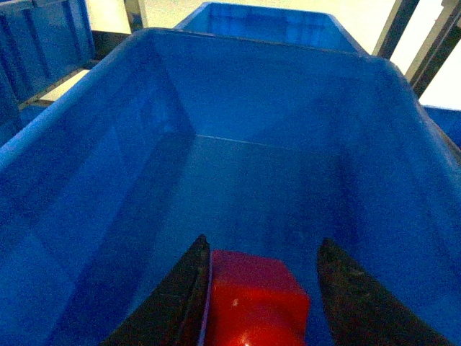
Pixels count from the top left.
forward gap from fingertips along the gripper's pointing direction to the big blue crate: 19.7 centimetres
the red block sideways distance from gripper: left: 0.2 centimetres
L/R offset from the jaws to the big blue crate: left: 13.9 centimetres
